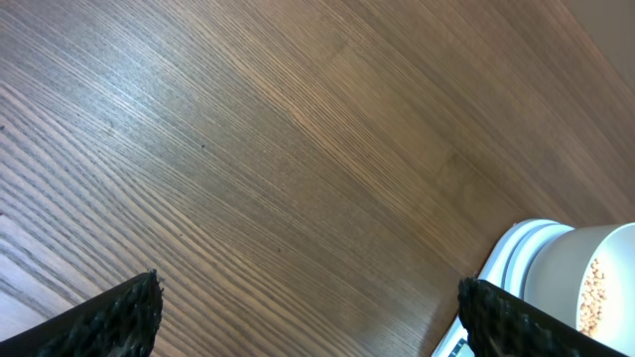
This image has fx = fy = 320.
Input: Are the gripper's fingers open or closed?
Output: The gripper is open, with its two fingers spread wide apart.
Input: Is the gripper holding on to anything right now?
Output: No, there is nothing held between its fingers, though the right one overlaps the pale device and cup in the view.
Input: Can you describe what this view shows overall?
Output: A brown wood-grain surface fills most of the view, with light glinting off its left side. At the lower right, a whitish device with a round base holds a tilted pale cup with small tan pieces inside. Two black gripper fingers reach in from the bottom corners.
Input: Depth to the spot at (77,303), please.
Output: ~23cm.
